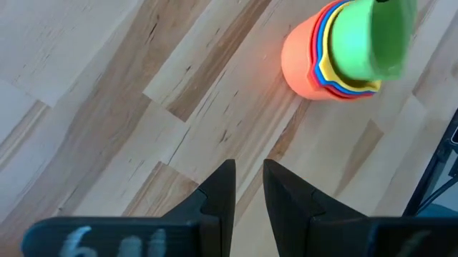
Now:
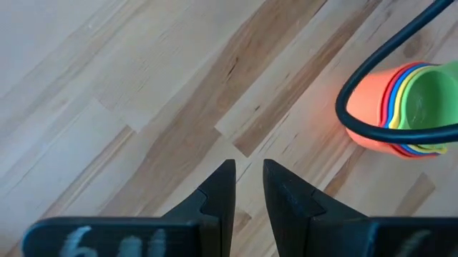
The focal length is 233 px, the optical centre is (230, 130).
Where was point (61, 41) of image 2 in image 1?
out of view
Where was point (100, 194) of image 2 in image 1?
[18, 180]
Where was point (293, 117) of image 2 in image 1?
[229, 74]
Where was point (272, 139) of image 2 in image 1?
[210, 100]
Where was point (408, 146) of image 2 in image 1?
[343, 87]
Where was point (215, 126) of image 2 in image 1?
[143, 91]
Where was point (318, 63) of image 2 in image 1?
[250, 14]
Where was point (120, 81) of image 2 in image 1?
[19, 50]
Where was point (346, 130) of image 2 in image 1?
[288, 82]
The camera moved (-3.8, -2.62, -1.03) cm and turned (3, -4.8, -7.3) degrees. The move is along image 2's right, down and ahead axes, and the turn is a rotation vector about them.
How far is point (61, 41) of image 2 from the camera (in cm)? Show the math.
In image 1: out of view, so can't triangulate
Estimated depth ~ 17.6 cm
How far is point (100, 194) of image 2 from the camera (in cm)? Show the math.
In image 1: (18, 180)
Lens distortion: small
Without the rotation = (18, 180) rotated by (-3, 4.8, 7.3) degrees = (45, 164)
Disparity in x = 45 - 100 = -55 px
Pixels from centre = 45 - 230 = -185 px
Depth = (focal length * move right - pixels from centre * move ahead) / disparity = (233 * (-3.8) - (-185) * (-1.03)) / (-55) = (-885.4 - 190.55) / (-55) = -1075.95 / (-55) = 19.6 cm
